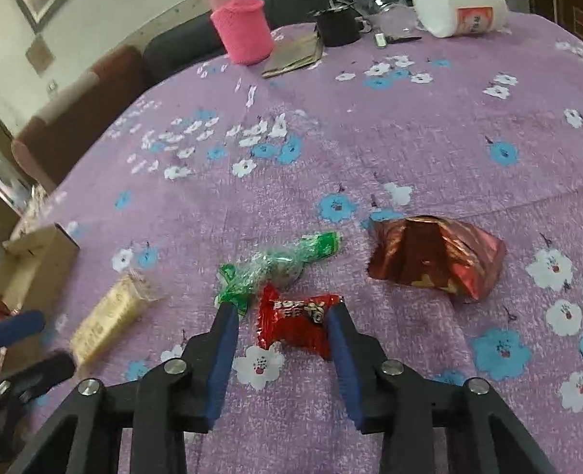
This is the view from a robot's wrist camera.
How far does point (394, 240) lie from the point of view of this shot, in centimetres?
11.1 cm

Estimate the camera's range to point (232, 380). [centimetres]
12.8 cm

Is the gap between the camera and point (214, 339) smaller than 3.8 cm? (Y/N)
N

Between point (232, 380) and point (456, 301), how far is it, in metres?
0.109 m

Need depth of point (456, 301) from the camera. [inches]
4.5 in

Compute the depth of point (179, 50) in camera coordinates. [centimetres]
122.8 cm

